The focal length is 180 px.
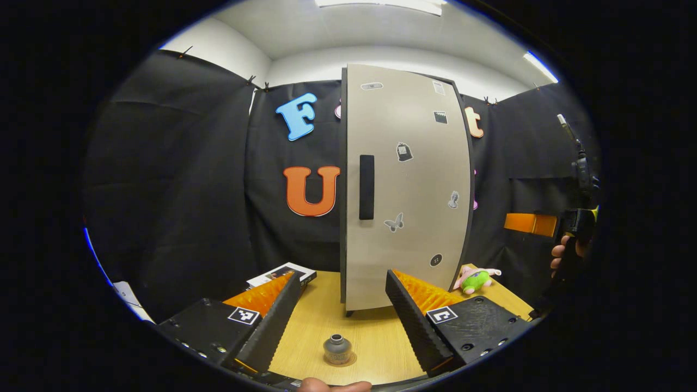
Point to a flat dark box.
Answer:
[281,273]

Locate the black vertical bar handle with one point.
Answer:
[366,187]

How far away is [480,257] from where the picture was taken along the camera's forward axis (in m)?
0.844

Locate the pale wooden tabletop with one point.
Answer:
(375, 343)

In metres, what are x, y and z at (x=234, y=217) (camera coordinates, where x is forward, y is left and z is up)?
(0.778, 0.585, -0.114)

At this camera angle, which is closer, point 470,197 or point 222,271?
point 470,197

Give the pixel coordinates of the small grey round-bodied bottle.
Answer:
[337, 349]

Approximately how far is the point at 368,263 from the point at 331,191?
0.532 m

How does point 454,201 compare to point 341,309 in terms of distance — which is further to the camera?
point 341,309

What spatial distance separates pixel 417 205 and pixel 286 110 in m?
0.955

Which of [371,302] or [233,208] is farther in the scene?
[233,208]

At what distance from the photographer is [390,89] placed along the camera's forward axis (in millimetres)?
378

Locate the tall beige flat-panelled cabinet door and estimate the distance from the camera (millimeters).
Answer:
[405,185], 391 millimeters

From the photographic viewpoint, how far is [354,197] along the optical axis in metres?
0.394

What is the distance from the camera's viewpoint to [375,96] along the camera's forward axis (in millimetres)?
380

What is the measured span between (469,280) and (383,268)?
45.4 centimetres

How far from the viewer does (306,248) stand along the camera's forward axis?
0.871m

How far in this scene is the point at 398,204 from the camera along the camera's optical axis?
393 mm

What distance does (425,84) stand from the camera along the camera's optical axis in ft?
1.228

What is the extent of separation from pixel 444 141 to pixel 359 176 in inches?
10.04

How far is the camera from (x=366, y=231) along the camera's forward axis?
39.7 cm

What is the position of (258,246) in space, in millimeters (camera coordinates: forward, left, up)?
(886, 510, -317)
